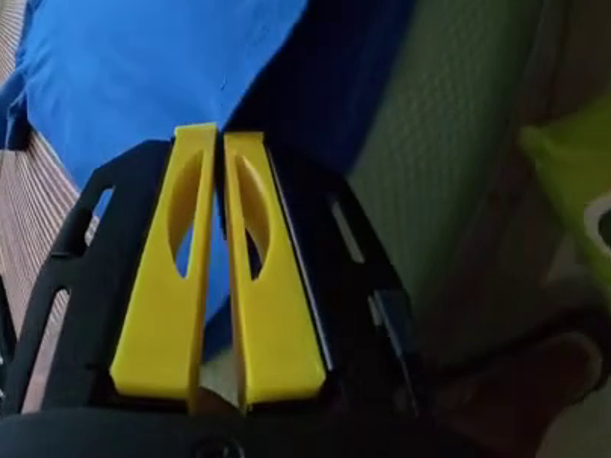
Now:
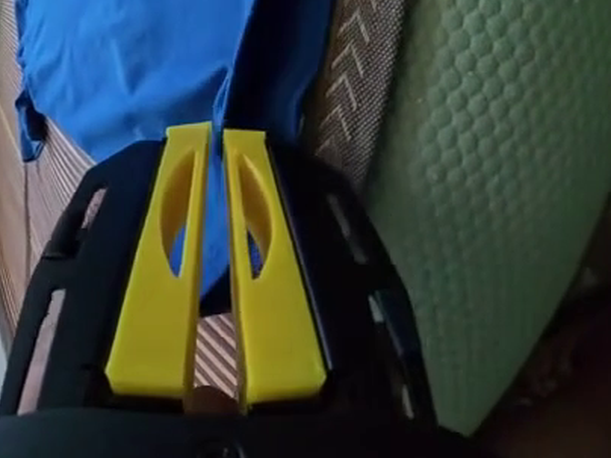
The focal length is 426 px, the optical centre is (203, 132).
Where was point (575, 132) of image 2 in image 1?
[408, 172]
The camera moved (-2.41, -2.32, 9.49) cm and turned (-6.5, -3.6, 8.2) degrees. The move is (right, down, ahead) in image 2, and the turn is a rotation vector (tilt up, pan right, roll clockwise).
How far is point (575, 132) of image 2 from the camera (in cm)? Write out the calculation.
Same point in image 1: (408, 172)
Lens distortion: too large to triangulate
Depth by eye ≈ 15.3 cm
